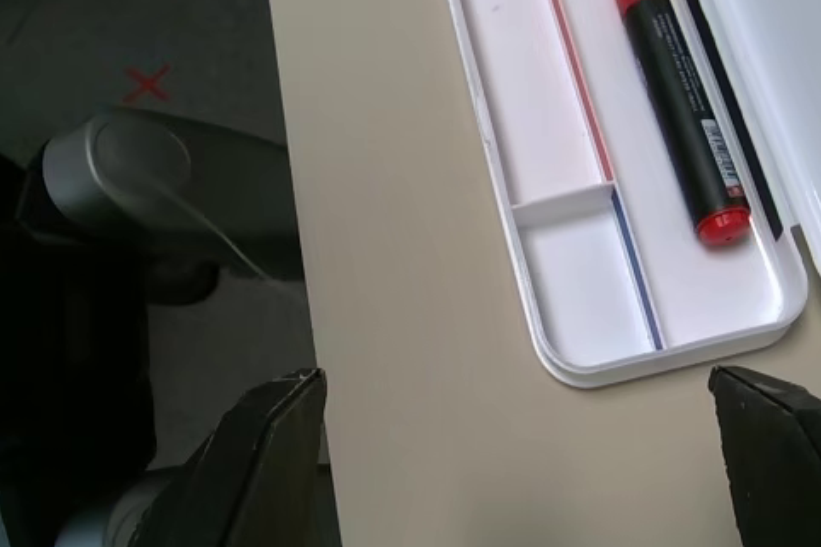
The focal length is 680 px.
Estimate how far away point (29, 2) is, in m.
1.343
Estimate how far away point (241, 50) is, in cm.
122.9
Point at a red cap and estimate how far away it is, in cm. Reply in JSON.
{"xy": [724, 227], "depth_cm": 21.6}
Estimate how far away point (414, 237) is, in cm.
24.1
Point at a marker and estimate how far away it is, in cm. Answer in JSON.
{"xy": [706, 171], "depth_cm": 21.9}
